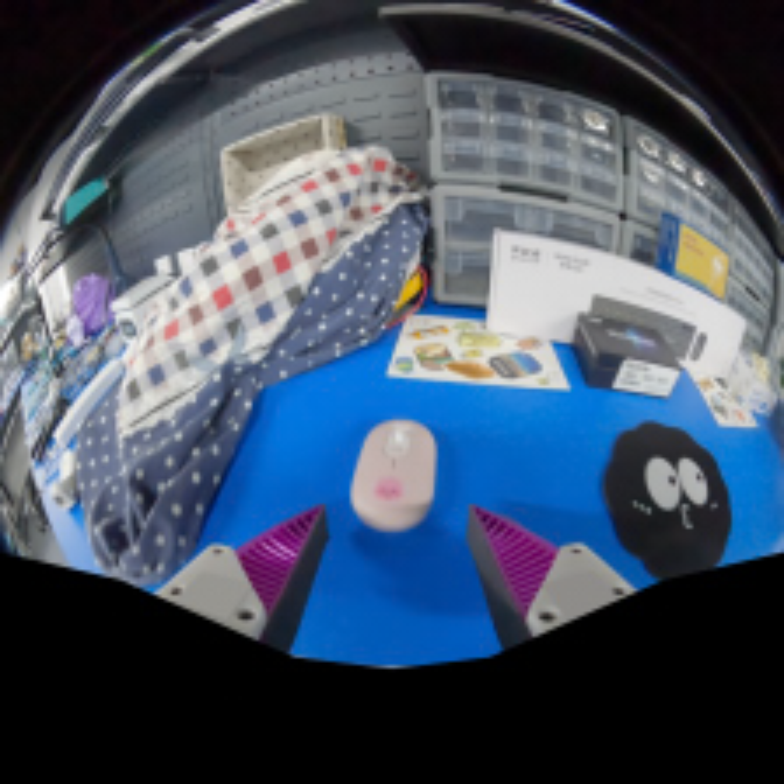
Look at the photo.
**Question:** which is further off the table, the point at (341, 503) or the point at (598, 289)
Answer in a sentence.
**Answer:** It's the point at (598, 289).

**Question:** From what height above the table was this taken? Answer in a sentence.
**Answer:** The camera is at 0.211 m.

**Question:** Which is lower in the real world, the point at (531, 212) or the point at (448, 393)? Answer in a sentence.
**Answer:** The point at (448, 393) is lower.

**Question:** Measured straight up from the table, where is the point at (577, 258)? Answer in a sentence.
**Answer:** It's 0.128 m up.

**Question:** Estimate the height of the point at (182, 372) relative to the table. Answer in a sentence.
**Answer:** Its height is 0.061 m.

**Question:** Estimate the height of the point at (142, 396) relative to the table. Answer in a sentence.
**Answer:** It's 0.060 m up.

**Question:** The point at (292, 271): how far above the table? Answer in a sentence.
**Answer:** It's 0.121 m up.

